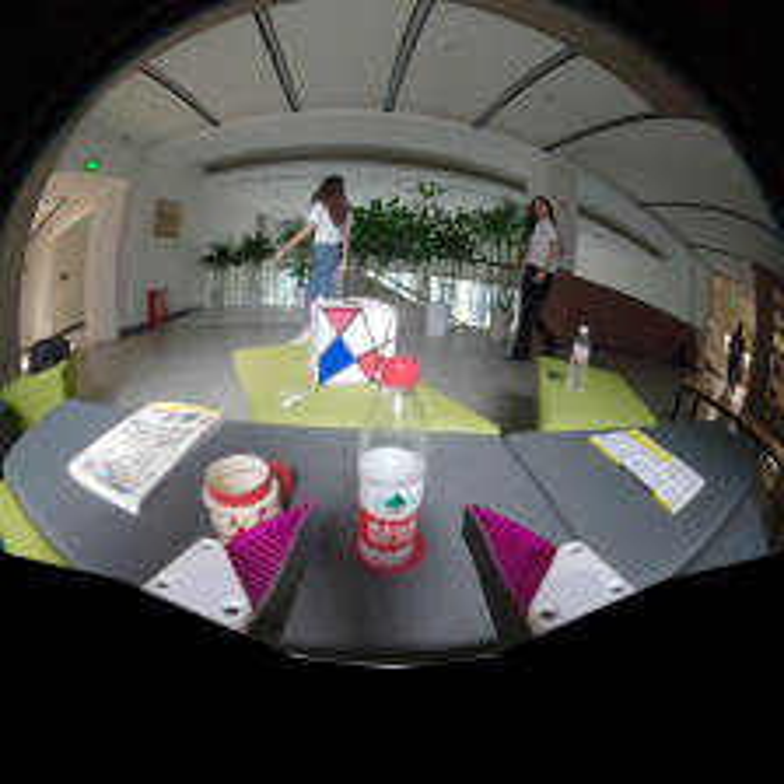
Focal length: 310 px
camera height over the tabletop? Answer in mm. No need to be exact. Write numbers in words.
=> two hundred ninety-two millimetres
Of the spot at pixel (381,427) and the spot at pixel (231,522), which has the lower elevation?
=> the spot at pixel (231,522)
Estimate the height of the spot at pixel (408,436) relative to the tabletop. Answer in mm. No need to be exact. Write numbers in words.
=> one hundred seventy-four millimetres
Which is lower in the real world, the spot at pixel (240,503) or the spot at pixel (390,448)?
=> the spot at pixel (240,503)
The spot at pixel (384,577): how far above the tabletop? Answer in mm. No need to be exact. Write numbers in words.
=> zero millimetres
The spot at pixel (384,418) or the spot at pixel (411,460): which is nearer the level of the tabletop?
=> the spot at pixel (411,460)
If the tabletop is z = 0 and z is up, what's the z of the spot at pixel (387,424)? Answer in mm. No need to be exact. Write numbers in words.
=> one hundred eighty-two millimetres
